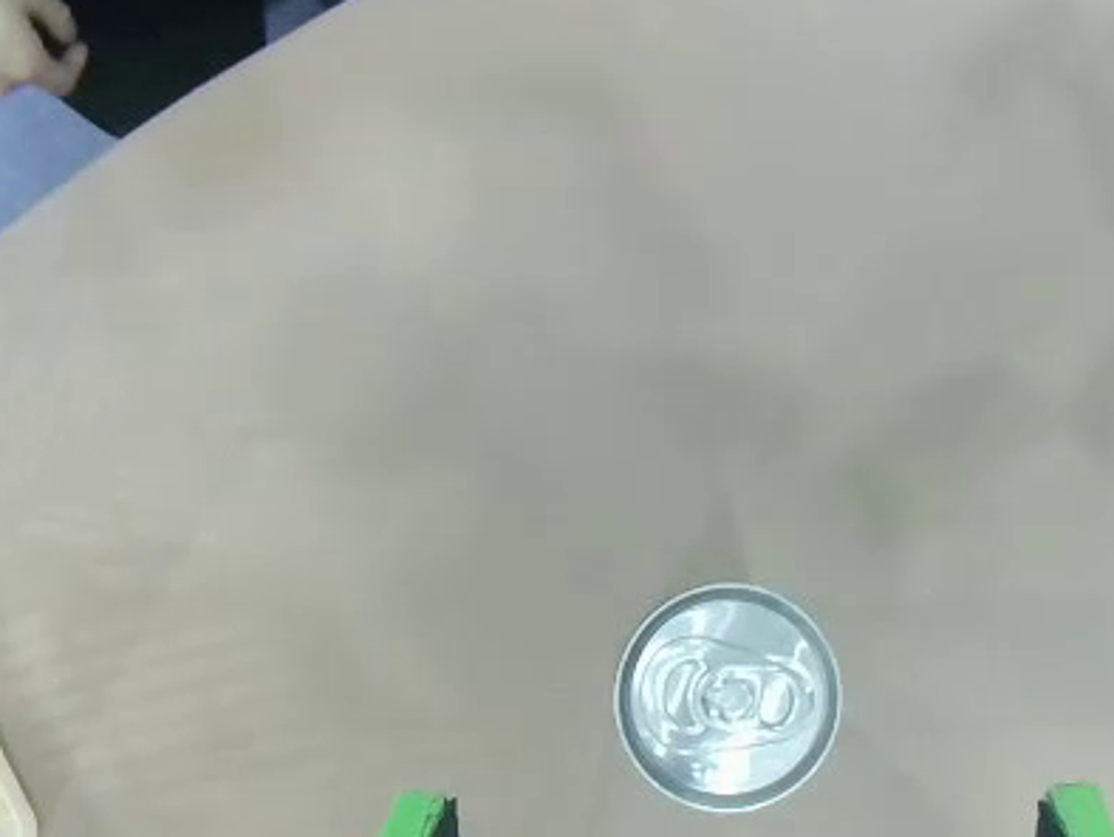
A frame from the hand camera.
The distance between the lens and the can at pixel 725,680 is 22.8 centimetres.
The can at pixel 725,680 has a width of 5.1 centimetres.
